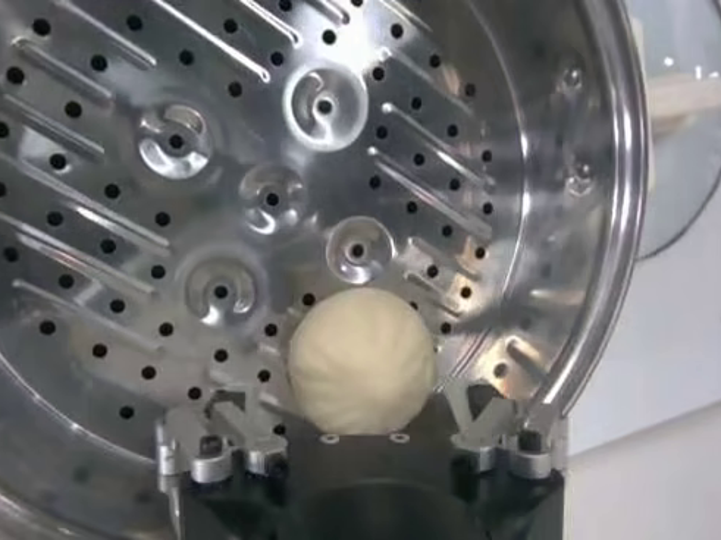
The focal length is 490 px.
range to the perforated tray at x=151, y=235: 8.8 inches
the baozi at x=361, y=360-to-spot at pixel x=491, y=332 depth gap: 1.6 inches
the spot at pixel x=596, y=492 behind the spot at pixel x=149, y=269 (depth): 8.8 inches
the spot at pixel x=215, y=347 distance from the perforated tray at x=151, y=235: 2.4 inches
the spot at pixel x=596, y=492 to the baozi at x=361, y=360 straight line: 13.6 inches
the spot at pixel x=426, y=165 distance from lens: 10.3 inches
